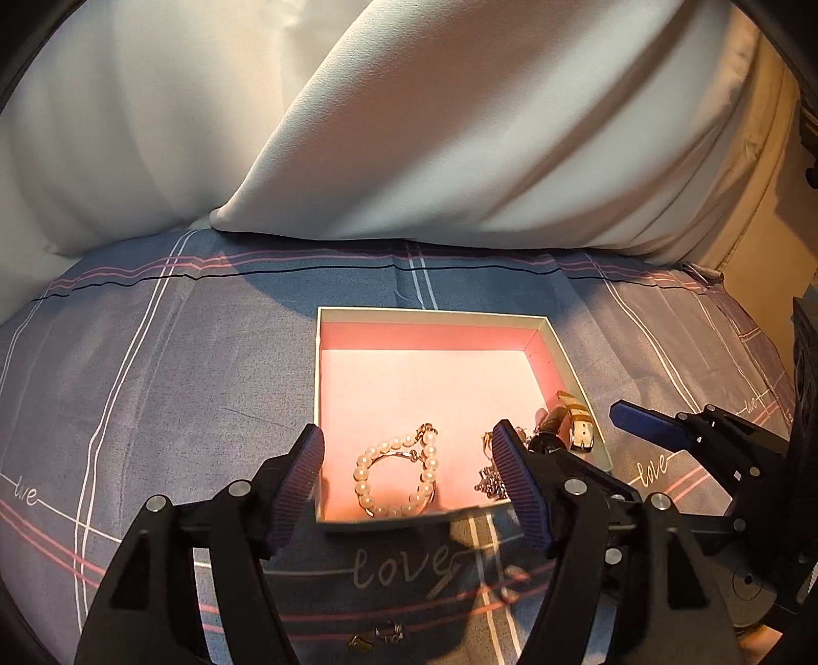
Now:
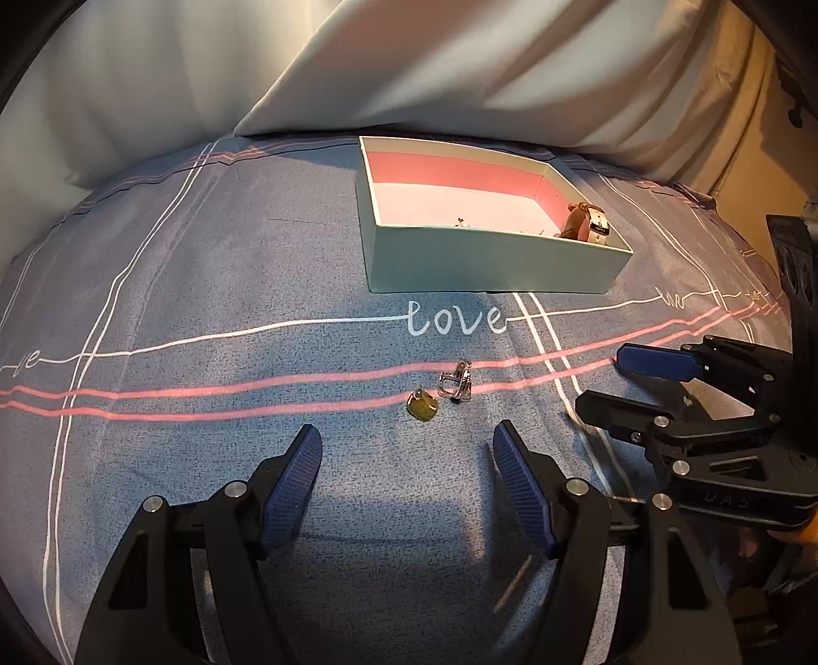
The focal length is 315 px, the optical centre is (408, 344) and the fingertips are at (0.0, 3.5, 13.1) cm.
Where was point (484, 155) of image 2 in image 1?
[469, 318]
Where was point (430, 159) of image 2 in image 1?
[404, 327]
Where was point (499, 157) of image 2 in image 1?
[487, 319]
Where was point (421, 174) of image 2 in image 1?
[392, 341]
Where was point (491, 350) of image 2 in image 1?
[431, 594]
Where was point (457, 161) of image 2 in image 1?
[436, 327]
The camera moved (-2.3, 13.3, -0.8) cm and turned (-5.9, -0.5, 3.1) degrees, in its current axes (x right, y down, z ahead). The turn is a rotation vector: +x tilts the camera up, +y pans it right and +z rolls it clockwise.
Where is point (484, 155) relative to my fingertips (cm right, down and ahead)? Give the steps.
In image 1: (469, 318)
Lens distortion: too large to triangulate
Depth by eye ≈ 25.6 cm
Right of the camera ≈ 7.3 cm
Down from the camera ≈ -18.2 cm
Offset = (right, down, depth) - fingertips = (7.3, -18.2, 25.6) - (0.0, 3.5, 13.1) = (7.3, -21.7, 12.5) cm
Would the fingertips close on that exact spot? no
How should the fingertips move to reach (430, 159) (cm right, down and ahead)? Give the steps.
In image 1: (404, 327)
Lens distortion: too large to triangulate
Depth by eye ≈ 25.5 cm
Right of the camera ≈ 2.1 cm
Down from the camera ≈ -17.1 cm
Offset = (right, down, depth) - fingertips = (2.1, -17.1, 25.5) - (0.0, 3.5, 13.1) = (2.1, -20.6, 12.4) cm
Would the fingertips close on that exact spot? no
